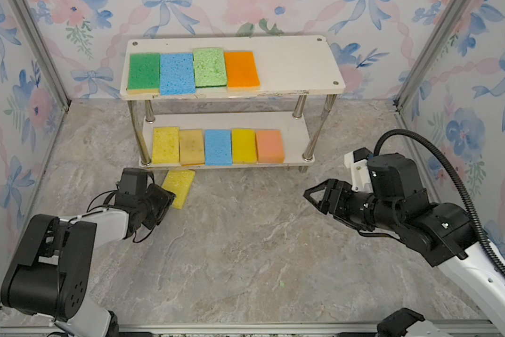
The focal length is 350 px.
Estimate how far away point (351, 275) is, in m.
0.863
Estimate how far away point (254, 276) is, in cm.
86.0
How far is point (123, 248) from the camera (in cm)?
90.2
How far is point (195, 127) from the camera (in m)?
1.065
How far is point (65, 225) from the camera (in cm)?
52.2
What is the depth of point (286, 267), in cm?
87.6
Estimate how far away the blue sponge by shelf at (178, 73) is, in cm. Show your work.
Opposite edges: (160, 74), (195, 72)
True size ~ 7.7 cm
Apparent size = sqrt((195 - 160)**2 + (74 - 72)**2) = 35 px
Distance = focal length * true size / apparent size = 350 * 7.7 / 35 = 77.0 cm
